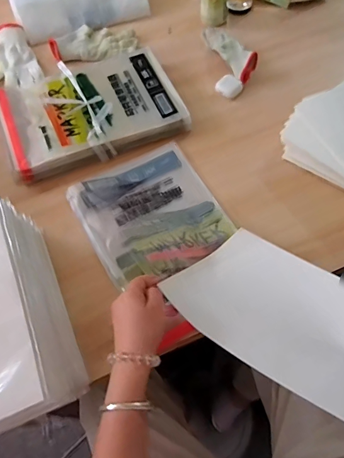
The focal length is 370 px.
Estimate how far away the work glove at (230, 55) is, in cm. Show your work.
Edge pixels: (207, 27), (253, 71)
True span: about 14.0 cm
Span in pixels = sqrt((253 - 207)^2 + (71 - 27)^2) = 64 px
Distance = focal length * true span / span in pixels = 370 * 14.0 / 64 = 80.9 cm
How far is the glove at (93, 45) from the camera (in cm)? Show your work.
Edge pixels: (48, 43), (138, 43)
True span: about 20.1 cm
Span in pixels = 138 - 48 = 90 px
Distance = focal length * true span / span in pixels = 370 * 20.1 / 90 = 82.6 cm
